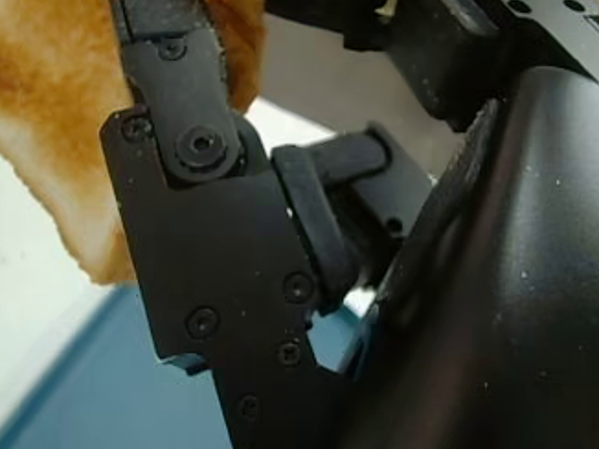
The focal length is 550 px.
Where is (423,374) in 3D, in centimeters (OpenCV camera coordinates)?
(1.3, 1.6, 5.8)

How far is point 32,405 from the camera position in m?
0.262

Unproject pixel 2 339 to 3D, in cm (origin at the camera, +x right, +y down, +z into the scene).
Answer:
(-13.7, 5.3, 27.5)

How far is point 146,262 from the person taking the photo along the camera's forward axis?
0.074 metres

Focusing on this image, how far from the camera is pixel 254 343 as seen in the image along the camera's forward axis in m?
0.071

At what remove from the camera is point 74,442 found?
26.1 cm

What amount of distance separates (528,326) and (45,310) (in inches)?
11.22

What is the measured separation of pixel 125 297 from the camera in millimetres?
321

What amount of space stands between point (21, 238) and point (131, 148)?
269 millimetres

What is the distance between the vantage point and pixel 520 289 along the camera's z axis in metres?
0.058

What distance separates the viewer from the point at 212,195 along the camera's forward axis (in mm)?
76

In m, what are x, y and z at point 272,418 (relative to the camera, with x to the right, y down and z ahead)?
(-0.003, 0.023, 0.069)

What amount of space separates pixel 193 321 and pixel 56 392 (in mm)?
231

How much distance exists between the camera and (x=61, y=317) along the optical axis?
298 millimetres

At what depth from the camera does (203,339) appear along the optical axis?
0.235 ft
